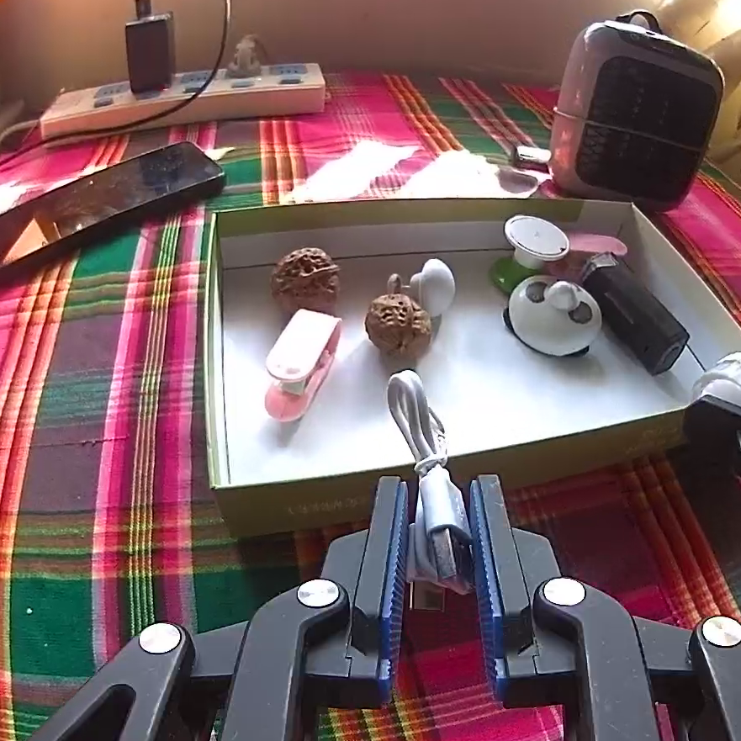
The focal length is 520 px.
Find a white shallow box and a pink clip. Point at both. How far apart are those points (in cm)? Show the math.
White shallow box: pixel (526, 416), depth ≈ 21.5 cm
Pink clip: pixel (302, 355), depth ≈ 18.5 cm
Gap across the image ≈ 9.1 cm
Depth gap = 21.5 - 18.5 = 3.0 cm
Distance = √(gap across the image² + depth gap²) = √(9.1² + 3.0²) = 9.6 cm
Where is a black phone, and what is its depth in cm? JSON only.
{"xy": [139, 188], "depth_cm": 27.0}
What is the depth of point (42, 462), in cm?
16.1
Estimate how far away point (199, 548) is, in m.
0.156
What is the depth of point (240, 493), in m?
0.137
